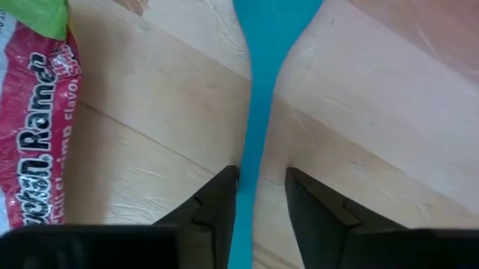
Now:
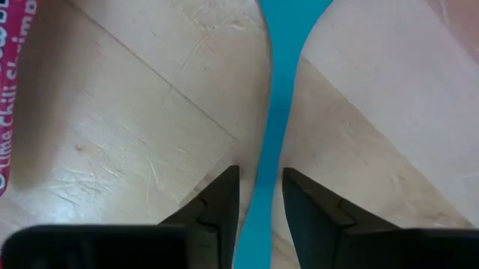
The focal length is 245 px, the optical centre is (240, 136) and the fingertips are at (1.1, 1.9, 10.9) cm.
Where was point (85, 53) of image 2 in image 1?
[111, 146]
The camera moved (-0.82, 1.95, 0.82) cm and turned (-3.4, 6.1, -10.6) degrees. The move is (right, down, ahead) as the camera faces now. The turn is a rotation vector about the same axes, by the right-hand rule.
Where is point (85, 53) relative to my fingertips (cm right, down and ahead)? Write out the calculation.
Same point in image 1: (111, 146)
Lens distortion: small
Without the rotation = (111, 146) rotated by (3.4, -6.1, 10.6) degrees = (77, 104)
Shift in y = 104 - 53 = 51 px
Pixels from centre = 104 - 136 = -32 px
Depth = (focal length * move down - pixels from centre * move ahead) / shift = (245 * 1.95 - (-32) * 0.82) / 51 = (477.75 - (-26.24)) / 51 = 503.99 / 51 = 9.9 cm
Right of the camera = (x - centre x) * depth / focal length = (85 - 240) * 9.9 / 245 = -6.3 cm
Down from the camera = (y - centre y) * depth / focal length = (53 - 136) * 9.9 / 245 = -3.4 cm
From the fingertips = (right, down, depth) - fingertips = (-6.3, -3.4, 9.9) - (1.1, 1.9, 10.9) = (-7.4, -5.3, -1.0) cm
Would closing now pinch that exact spot? no
